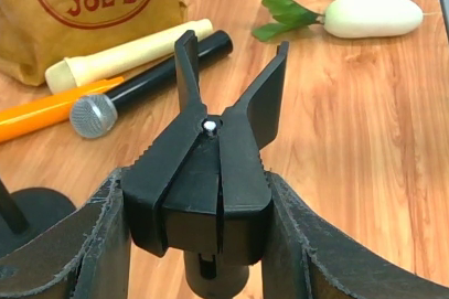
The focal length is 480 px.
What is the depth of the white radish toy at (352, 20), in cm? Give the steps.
Actual span: about 19.4 cm
Endpoints: (269, 10), (414, 28)
Span in pixels = sqrt((414 - 269)^2 + (28 - 10)^2) = 146 px
Depth = focal length * actual span / span in pixels = 480 * 19.4 / 146 = 63.8 cm
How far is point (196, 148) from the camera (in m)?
0.14
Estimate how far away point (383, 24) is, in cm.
63.1
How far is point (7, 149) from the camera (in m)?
0.57
